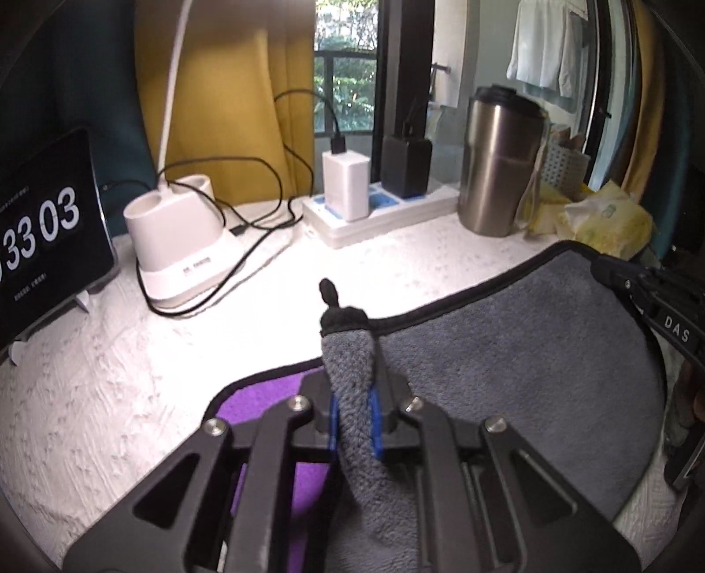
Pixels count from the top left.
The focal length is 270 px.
Question: Give me the depth of the spot at pixel [338, 58]. Reply in plain English.
Answer: 137.9 centimeters or so.

Question: What's the length of the vector from the spot at pixel [343, 66] to the spot at pixel [354, 64]? Reply in plain English.
Answer: Straight line: 9.1 centimeters.

Question: Between the spot at pixel [274, 127] and the spot at pixel [338, 58], what's the distance? Reply in plain English.
Answer: 183.1 centimeters or so.

Question: Distance of the spot at pixel [363, 335] from the lens? Reply in plain English.
Answer: Its depth is about 10.9 centimeters.

Question: Depth check: which is nearer the camera, the spot at pixel [354, 64] or the spot at pixel [576, 363]? Reply in plain English.
Answer: The spot at pixel [576, 363], I think.

Question: Can you measure the spot at pixel [236, 278] to the spot at pixel [576, 363]? Reply in plain English.
Answer: Best guess: 27.1 centimeters.

Question: Say the depth of the spot at pixel [274, 127]. Reply in plain English.
Answer: About 22.2 centimeters.

